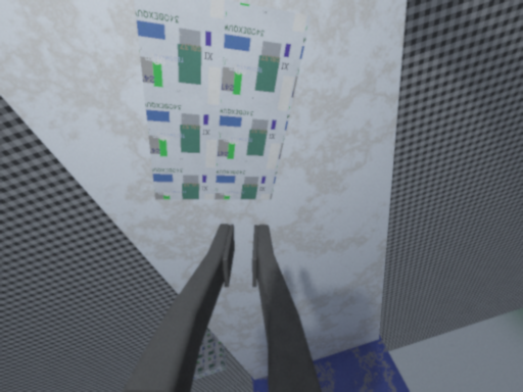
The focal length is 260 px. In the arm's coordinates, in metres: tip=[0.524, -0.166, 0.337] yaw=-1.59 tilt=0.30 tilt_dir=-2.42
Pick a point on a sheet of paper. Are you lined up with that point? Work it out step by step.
Sheet of paper: pixel (218, 94)
Spot straight below the gripper: (216, 96)
Error right in the image: about 0.002 m
Error up in the image: about 0.003 m
Image right, in the arm's axes = (cos(yaw), sin(yaw)) = (cos(-1.59), sin(-1.59)) = (-0.019, -1.000)
Image up, in the arm's axes = (-sin(yaw), cos(yaw)) = (1.000, -0.019)
Move = error right * image right + error up * image up = 0.002 * (-0.019, -1.000) + 0.003 * (1.000, -0.019) = (0.003, -0.002) m
Target = tip + move = (0.524, -0.166) + (0.003, -0.002) = (0.527, -0.168) m
Length of the move = sqrt(0.003^2 + (-0.002)^2) = 0.004 m
Lined up (within 0.02 m)? 0.004 < 0.02, so yes
